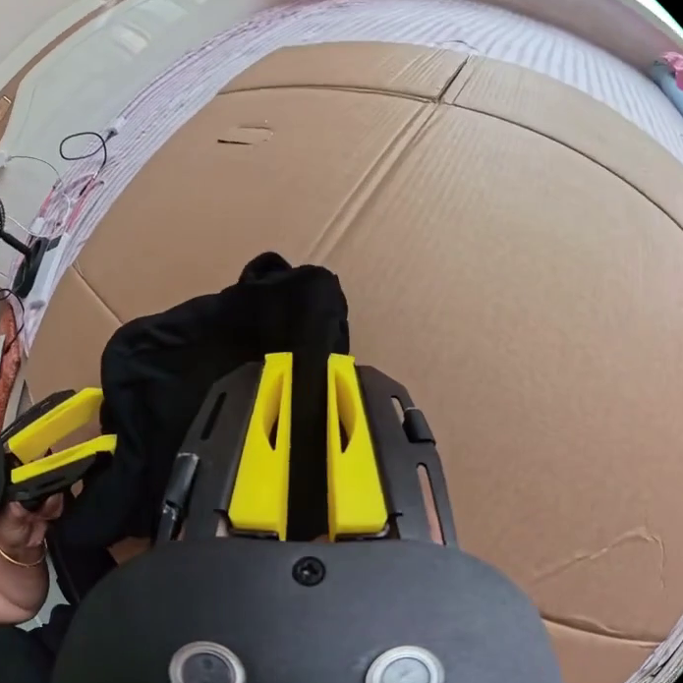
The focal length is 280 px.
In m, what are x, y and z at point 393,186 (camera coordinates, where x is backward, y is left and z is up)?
(-0.283, -0.062, 0.174)

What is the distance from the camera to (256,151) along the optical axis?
35.6cm

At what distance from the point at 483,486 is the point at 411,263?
201 millimetres

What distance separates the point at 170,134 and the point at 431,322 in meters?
0.749

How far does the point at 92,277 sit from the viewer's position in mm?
363

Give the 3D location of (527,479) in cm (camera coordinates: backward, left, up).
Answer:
(-17.7, -15.1, -10.5)

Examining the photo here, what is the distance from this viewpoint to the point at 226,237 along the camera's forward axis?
0.309 metres

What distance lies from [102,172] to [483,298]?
991mm

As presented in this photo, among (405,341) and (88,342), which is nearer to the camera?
(405,341)

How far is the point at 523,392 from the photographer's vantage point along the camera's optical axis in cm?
19.8

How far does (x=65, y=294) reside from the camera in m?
0.376

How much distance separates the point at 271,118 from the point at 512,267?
1.471 ft

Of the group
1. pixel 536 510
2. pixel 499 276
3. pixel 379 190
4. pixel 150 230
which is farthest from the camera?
pixel 150 230

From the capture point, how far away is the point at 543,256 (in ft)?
0.746

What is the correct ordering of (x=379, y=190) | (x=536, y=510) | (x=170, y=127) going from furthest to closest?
(x=170, y=127) → (x=379, y=190) → (x=536, y=510)

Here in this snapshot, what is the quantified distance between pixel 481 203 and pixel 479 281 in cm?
9.8

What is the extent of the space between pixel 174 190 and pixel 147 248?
121 millimetres

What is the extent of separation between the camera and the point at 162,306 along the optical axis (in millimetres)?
299

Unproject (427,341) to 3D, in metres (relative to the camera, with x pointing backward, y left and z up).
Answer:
(-0.226, -0.073, 0.001)

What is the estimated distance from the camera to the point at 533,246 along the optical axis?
9.17 inches

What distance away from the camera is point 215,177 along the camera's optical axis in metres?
0.358

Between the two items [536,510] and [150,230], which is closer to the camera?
[536,510]

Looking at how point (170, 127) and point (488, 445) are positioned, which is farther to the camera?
point (170, 127)
